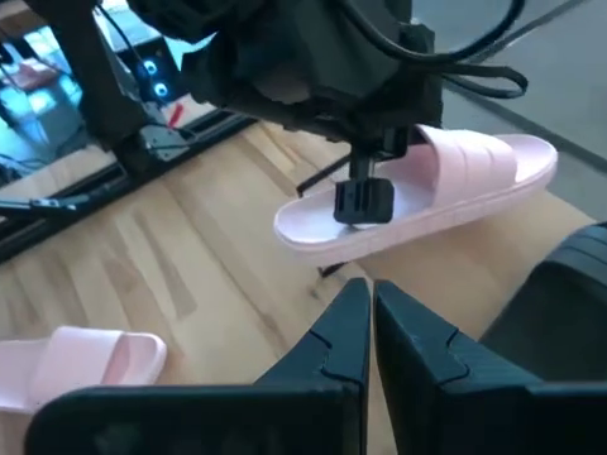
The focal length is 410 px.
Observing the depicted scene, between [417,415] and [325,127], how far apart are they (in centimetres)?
24.4

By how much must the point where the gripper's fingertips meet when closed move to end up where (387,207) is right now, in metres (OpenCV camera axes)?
(0.042, -0.033, 0.194)

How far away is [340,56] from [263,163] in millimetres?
517

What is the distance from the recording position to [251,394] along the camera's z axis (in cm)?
3.6

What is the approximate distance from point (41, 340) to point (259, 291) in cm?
28.0

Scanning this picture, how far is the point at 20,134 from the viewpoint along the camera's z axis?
2324 millimetres

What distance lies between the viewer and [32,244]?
0.694 meters

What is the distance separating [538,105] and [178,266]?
77.03 inches

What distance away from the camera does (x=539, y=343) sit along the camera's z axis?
0.294 metres

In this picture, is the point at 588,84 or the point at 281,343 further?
the point at 588,84

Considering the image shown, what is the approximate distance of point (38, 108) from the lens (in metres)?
2.424

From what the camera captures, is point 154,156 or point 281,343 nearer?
point 281,343

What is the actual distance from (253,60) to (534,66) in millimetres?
2366

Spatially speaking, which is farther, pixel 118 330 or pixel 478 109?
pixel 478 109

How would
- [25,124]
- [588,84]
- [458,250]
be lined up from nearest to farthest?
[458,250] → [588,84] → [25,124]

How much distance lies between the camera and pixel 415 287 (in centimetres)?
48.7

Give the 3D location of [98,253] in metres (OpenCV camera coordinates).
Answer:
(-0.313, 0.040, 0.662)

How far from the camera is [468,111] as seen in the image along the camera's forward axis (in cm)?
195.7

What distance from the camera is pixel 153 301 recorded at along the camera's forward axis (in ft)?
1.925

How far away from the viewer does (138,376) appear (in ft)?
1.640

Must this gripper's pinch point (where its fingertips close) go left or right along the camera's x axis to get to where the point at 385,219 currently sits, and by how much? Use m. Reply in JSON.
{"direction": "right", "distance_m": 0.041}

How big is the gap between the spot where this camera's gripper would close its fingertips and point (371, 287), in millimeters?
414

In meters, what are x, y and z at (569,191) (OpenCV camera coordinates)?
(1.078, -0.146, 1.571)

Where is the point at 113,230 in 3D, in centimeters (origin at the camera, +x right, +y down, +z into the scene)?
(-30.1, 0.5, 68.5)

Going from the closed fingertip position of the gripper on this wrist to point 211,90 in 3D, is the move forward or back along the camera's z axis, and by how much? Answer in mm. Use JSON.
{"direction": "forward", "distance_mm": 153}

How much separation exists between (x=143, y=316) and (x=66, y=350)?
0.101 meters

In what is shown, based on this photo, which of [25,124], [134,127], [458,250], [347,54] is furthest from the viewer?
[25,124]
